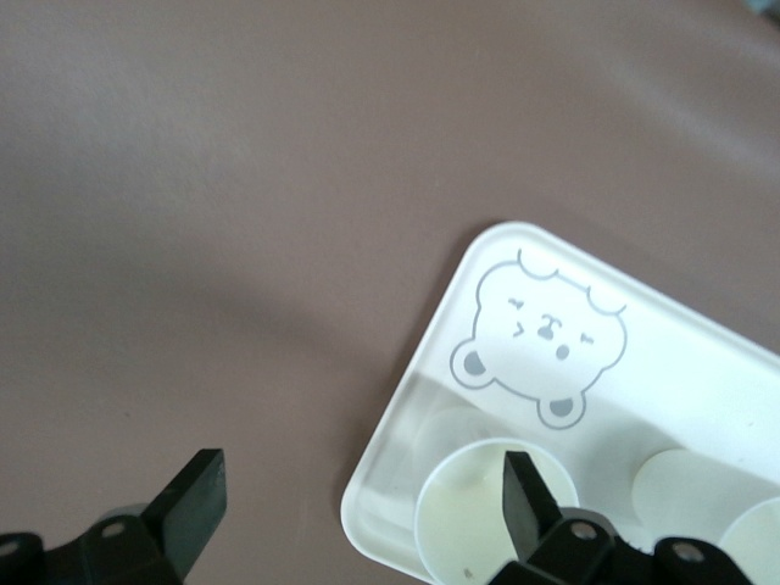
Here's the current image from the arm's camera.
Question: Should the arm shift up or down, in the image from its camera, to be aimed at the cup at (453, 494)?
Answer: down

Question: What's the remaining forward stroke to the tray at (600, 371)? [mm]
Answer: 131 millimetres

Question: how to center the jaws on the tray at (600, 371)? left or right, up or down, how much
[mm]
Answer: 139 millimetres to the right, 5 millimetres up

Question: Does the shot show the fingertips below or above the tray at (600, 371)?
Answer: below

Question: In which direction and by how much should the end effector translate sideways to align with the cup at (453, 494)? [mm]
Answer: 46 millimetres to the right

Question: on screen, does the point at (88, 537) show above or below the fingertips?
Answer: below

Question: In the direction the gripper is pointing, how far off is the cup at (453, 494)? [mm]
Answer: 115 millimetres

